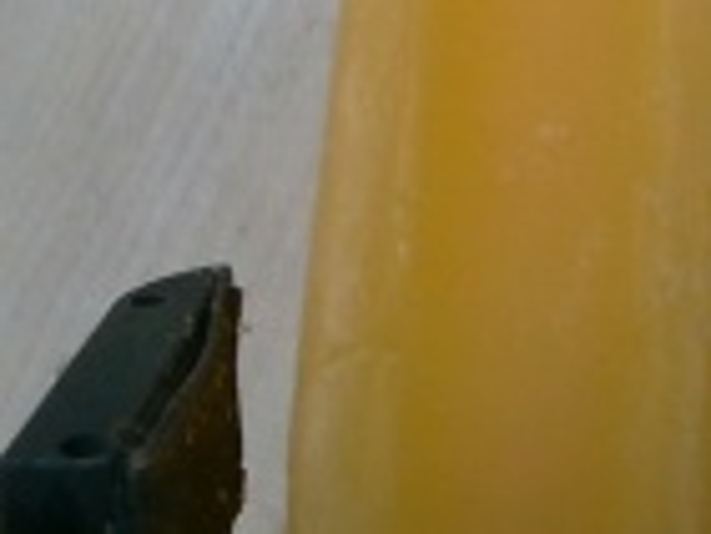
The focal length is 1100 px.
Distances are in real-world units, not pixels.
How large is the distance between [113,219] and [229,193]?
16 mm

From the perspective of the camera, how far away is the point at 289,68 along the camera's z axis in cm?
14.8

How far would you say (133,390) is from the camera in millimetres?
78

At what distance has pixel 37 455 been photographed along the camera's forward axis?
0.232 ft

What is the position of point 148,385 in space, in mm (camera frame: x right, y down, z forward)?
(-15, 8, 79)

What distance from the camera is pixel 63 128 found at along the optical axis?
0.15m

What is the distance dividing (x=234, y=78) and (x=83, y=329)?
1.53 inches

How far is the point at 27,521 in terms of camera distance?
0.07 metres

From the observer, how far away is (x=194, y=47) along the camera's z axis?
0.490 ft

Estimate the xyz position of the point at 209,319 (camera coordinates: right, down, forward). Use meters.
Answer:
(-0.012, 0.004, 0.092)

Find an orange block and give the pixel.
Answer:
(537, 269)

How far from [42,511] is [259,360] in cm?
6.9

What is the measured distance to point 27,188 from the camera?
0.483ft

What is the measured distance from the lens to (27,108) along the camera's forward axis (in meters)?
0.15
